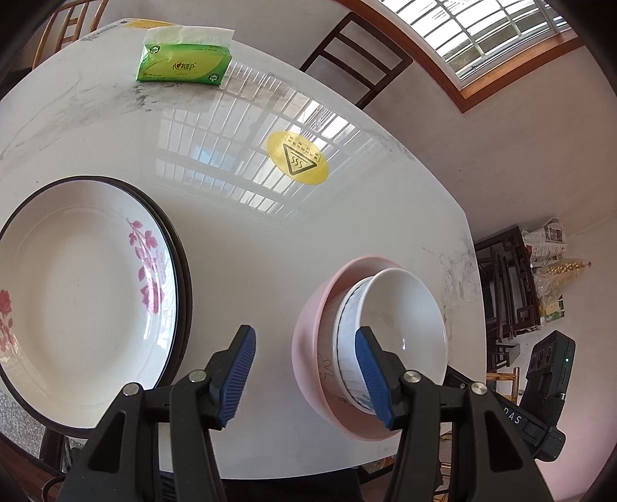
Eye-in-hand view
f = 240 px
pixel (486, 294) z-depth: 191 centimeters
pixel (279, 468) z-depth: 16 centimeters
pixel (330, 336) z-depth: 15 centimeters
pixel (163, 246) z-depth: 14 centimeters
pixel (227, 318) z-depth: 19 centimeters
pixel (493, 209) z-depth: 144 centimeters
